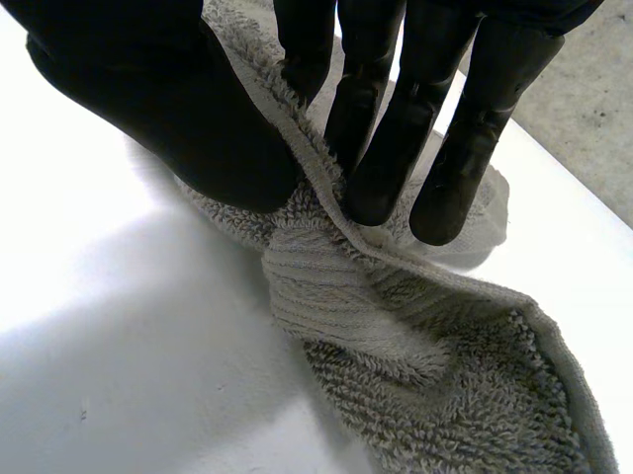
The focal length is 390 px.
* **point (591, 285) z-depth:** 39.8 cm
* **point (626, 234) z-depth:** 50.7 cm
* **point (510, 163) z-depth:** 49.5 cm
* **point (612, 38) z-depth:** 49.9 cm
* **point (542, 165) z-depth:** 53.1 cm
* **point (551, 89) z-depth:** 55.5 cm
* **camera depth of point (593, 83):** 52.1 cm
* **point (593, 83) → point (510, 163) length:** 17.2 cm
